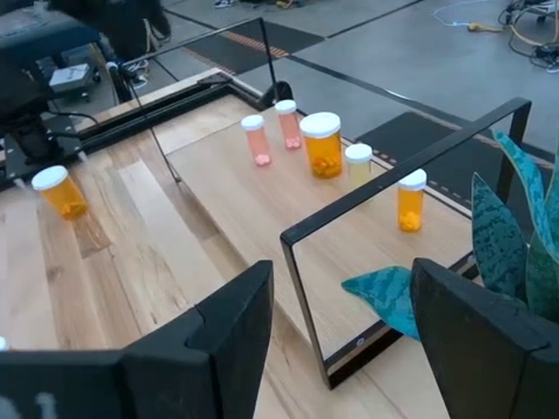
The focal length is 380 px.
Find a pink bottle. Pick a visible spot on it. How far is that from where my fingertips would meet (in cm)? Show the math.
Where the fingertips would meet: at (345, 275), depth ≈ 10.9 cm
Pink bottle: at (287, 105), depth ≈ 48.0 cm
Ahead = object depth - fingertip depth = 48.0 - 10.9 = 37.1 cm
Right of the fingertips ≈ -3.8 cm
Down from the fingertips ≈ -15.3 cm
Straight-line distance = √(ahead² + right² + down²) = √(37.1² + (-3.8)² + (-15.3)²) = 40.3 cm
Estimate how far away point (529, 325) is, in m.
0.066
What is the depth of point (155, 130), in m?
0.720
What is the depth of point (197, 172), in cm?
50.4
